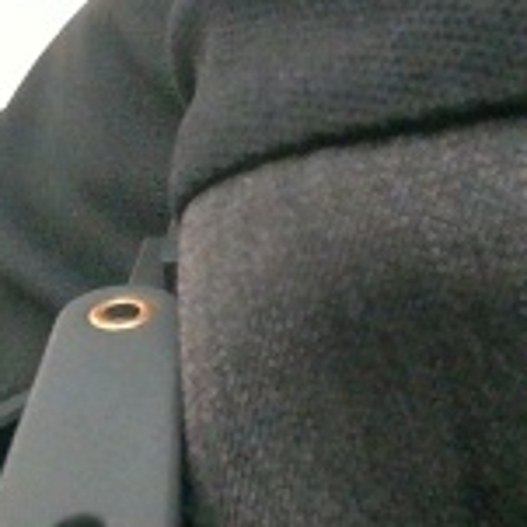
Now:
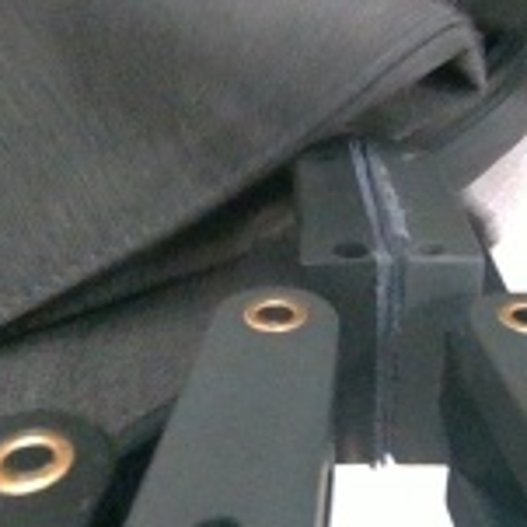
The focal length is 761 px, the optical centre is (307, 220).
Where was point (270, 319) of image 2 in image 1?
on the gripper
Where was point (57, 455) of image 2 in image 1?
on the gripper
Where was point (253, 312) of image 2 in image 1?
on the gripper
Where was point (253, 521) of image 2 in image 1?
on the gripper
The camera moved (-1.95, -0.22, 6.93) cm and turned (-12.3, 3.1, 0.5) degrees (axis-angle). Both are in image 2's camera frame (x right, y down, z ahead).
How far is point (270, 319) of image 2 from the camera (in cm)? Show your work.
Match in image 1: it moves with the camera, so can't triangulate
Estimated depth ≈ 8.0 cm
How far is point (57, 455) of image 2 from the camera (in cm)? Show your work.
Match in image 1: it moves with the camera, so can't triangulate
Estimated depth ≈ 6.2 cm
